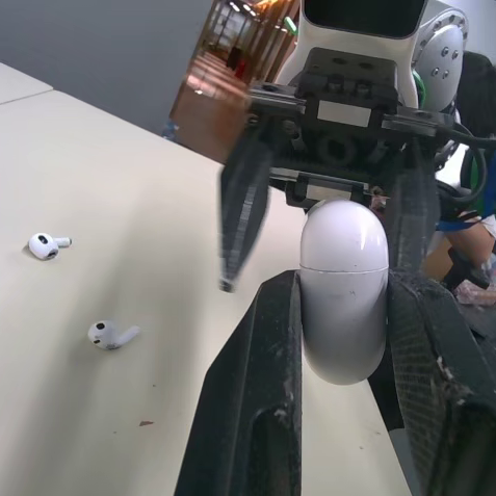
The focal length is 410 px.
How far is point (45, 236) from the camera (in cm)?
27.0
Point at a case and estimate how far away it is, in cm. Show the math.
Pixel: (340, 291)
Opposite edges: (338, 384), (346, 201)
Size in pixels = √((346 − 338)² + (384 − 201)²) = 183 px
Physical size ≈ 4.2 cm
Distance = focal length × physical size / size in pixels = 410 × 4.2 / 183 = 9.4 cm
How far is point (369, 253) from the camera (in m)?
0.089
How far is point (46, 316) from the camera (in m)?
0.228
